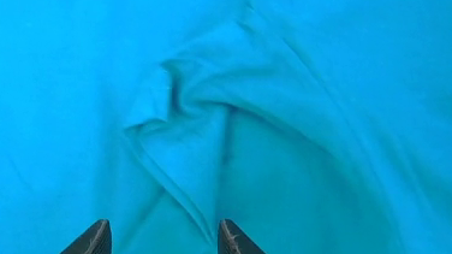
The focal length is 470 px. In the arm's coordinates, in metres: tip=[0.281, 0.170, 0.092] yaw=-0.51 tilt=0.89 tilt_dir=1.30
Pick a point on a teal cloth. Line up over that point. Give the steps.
Teal cloth: pixel (307, 59)
Going straight down, the gripper lands at: (205, 211)
Offset right in the picture ≈ 0.043 m
Offset up in the picture ≈ 0.066 m
Picture right, in the arm's axes = (cos(yaw), sin(yaw)) = (cos(-0.51), sin(-0.51)) = (0.873, -0.488)
Picture up, in the arm's axes = (-sin(yaw), cos(yaw)) = (0.488, 0.873)
Move = offset right * picture right + offset up * picture up = 0.043 * (0.873, -0.488) + 0.066 * (0.488, 0.873) = (0.070, 0.037) m
Goal = tip + move = (0.281, 0.170) + (0.070, 0.037) = (0.351, 0.207) m
Distance to move = sqrt(0.070^2 + 0.037^2) = 0.079 m
Lined up before moving (within 0.02 m)? 0.079 >= 0.02, so no
